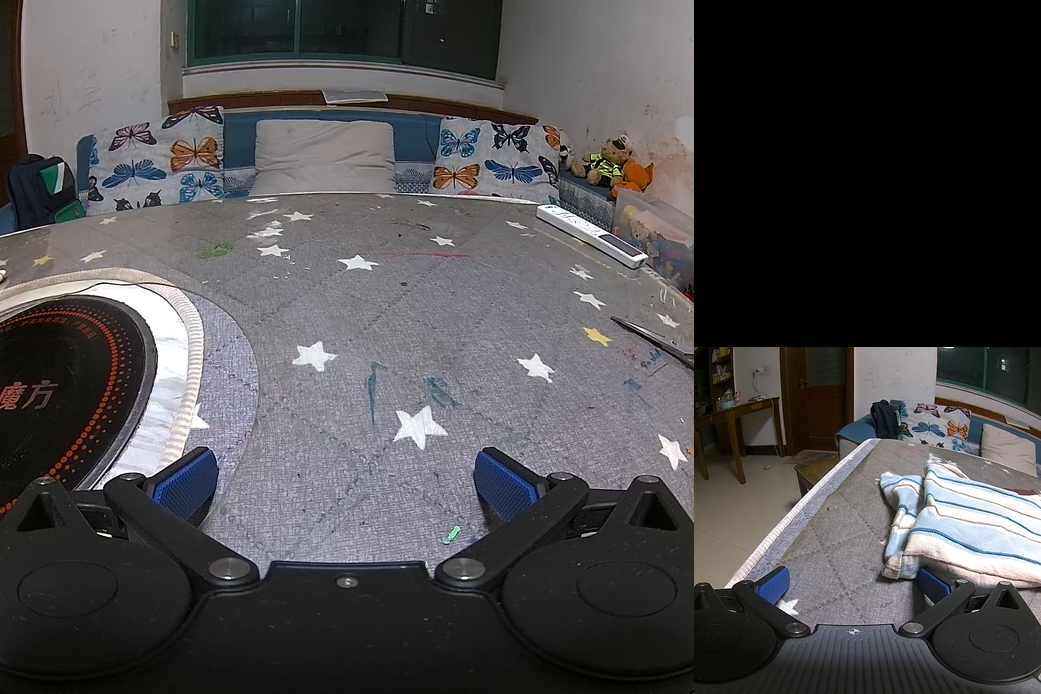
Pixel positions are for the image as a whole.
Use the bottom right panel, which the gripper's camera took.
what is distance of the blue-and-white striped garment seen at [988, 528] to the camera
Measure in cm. 17.4 centimeters.
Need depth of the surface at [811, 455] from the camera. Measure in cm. 225.7 centimeters.
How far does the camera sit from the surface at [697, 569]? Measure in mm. 881 millimeters.
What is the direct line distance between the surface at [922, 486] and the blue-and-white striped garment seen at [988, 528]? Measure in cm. 10.6 centimeters.
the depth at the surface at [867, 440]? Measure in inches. 19.1 inches.
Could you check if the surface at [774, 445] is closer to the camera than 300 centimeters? Yes.
